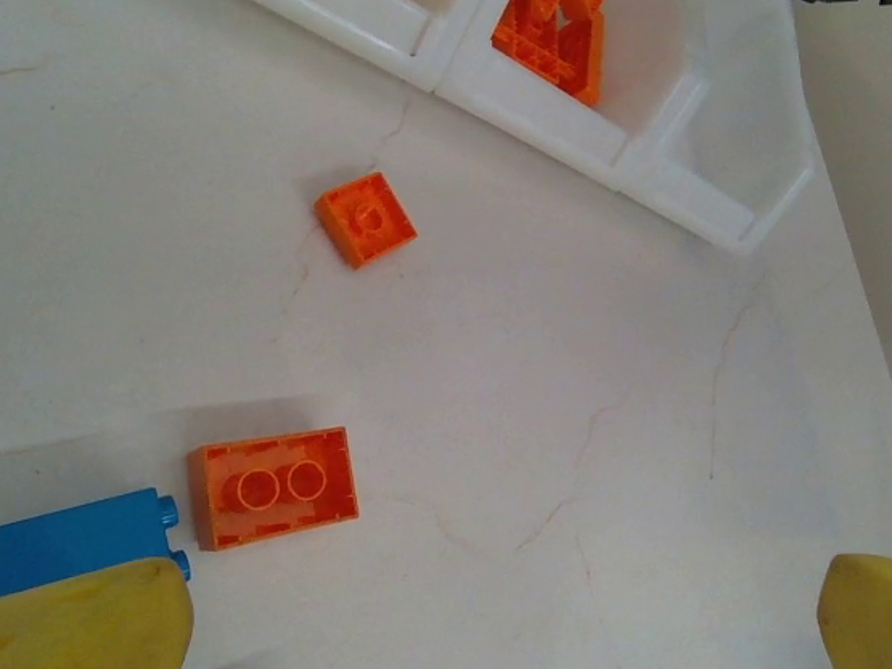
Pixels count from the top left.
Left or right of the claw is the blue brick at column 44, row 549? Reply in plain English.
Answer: I'd say left.
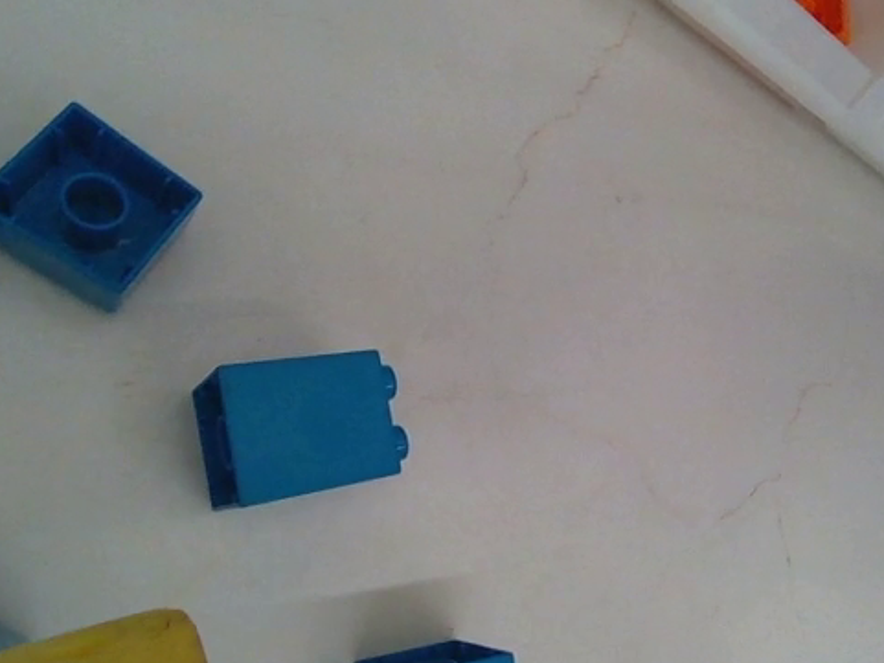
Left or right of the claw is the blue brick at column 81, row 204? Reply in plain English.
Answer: I'd say left.
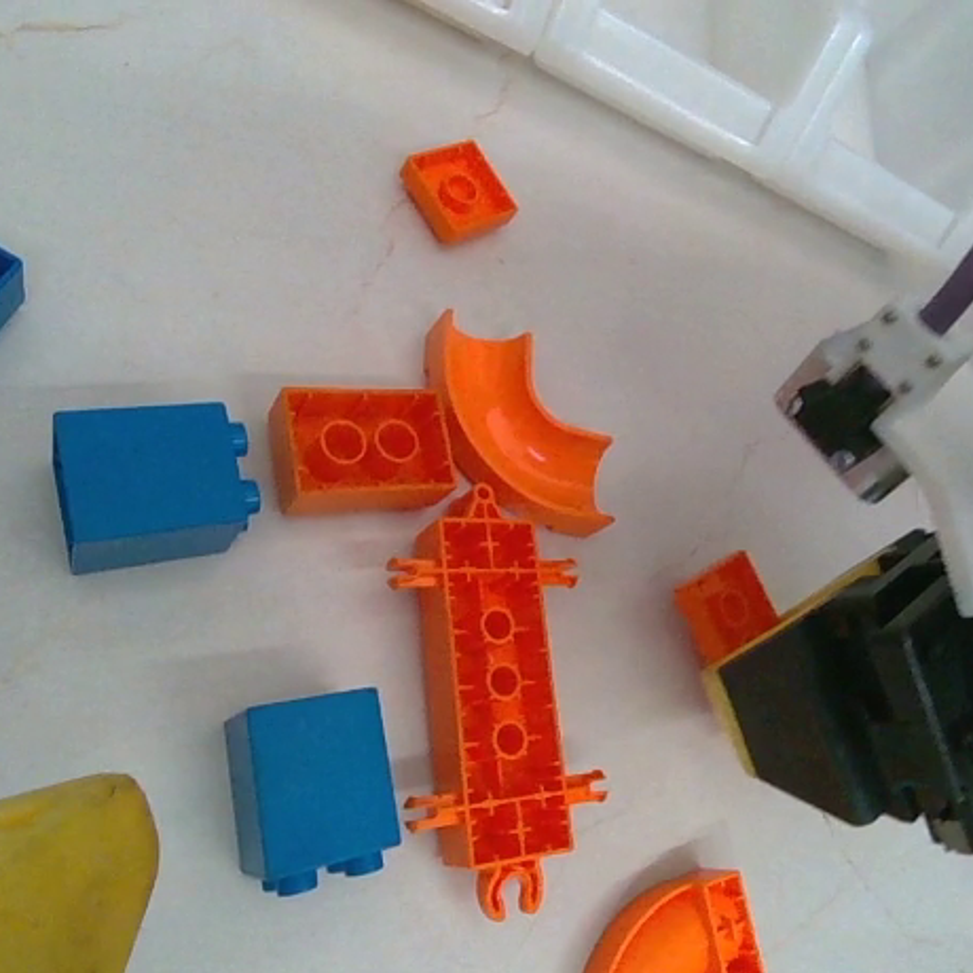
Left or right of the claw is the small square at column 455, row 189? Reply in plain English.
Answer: I'd say left.
